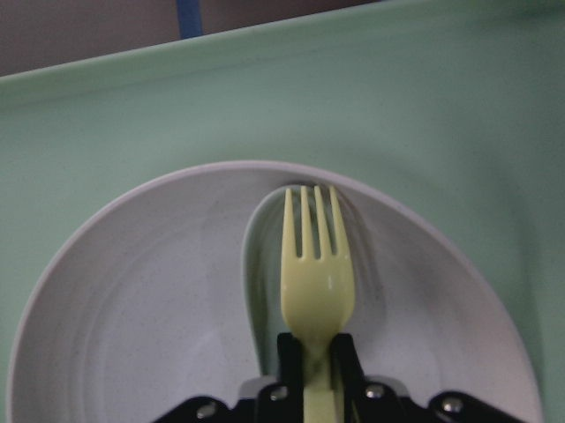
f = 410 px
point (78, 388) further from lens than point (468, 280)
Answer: yep
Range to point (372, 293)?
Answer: It's roughly 6.5 inches from the lens.
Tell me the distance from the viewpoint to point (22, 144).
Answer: Its depth is about 7.5 inches.
